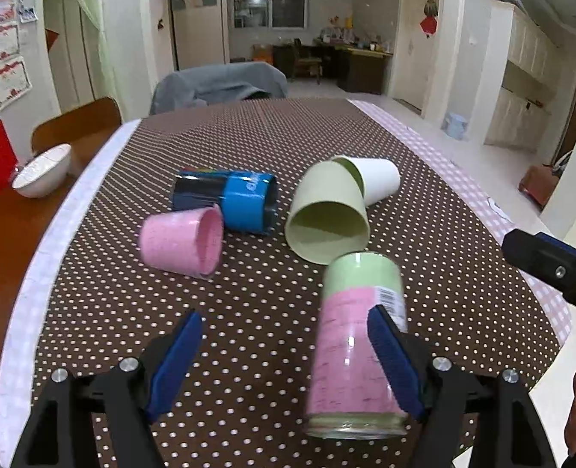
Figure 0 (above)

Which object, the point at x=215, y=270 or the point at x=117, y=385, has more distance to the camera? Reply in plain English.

The point at x=215, y=270, it's more distant.

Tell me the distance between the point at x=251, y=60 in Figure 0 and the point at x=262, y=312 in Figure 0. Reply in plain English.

The distance is about 5.047 m.

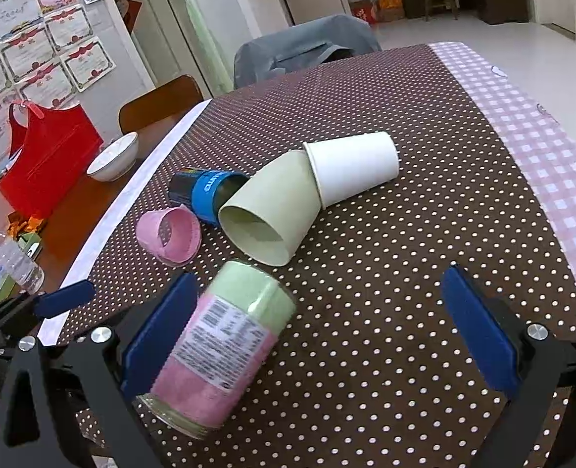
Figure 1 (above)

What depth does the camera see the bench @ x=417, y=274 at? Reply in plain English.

About 0.234 m from the camera.

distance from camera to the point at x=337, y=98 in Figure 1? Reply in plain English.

Maybe 0.508 m.

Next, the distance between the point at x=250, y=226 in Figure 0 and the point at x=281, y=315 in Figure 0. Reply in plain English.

It comes to 0.095 m.

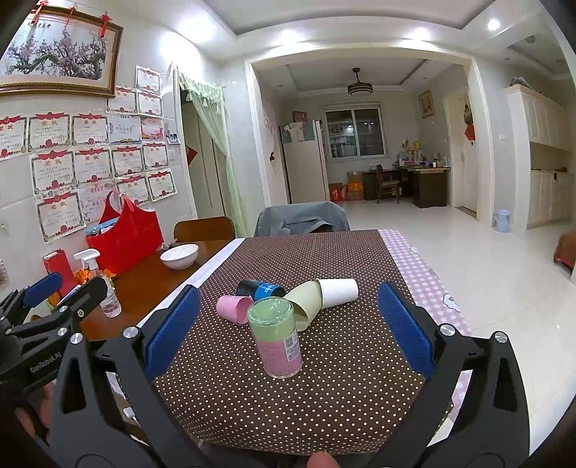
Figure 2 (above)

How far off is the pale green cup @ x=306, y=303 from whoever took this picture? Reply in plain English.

Around 0.408 m.

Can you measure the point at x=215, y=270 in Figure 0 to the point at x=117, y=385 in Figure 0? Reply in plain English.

Around 0.197 m, point to point.

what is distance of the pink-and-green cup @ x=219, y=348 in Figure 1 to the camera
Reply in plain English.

That's 0.182 m.

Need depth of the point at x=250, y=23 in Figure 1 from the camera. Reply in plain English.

Estimated at 1.986 m.

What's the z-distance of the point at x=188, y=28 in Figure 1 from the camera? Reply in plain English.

Roughly 1.961 m.

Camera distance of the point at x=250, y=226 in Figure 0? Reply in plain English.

It's roughly 0.263 m from the lens.

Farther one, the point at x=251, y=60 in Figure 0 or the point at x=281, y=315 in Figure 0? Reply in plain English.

My answer is the point at x=251, y=60 in Figure 0.

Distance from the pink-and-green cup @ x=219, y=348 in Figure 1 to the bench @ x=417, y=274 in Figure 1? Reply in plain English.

The distance is about 0.162 m.

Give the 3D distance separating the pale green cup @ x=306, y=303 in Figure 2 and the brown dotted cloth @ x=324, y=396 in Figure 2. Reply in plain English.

They're about 0.187 m apart.

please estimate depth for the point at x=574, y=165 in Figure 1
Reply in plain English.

Somewhere near 0.214 m.

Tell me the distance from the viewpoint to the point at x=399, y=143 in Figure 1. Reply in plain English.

Depth: 0.354 m.

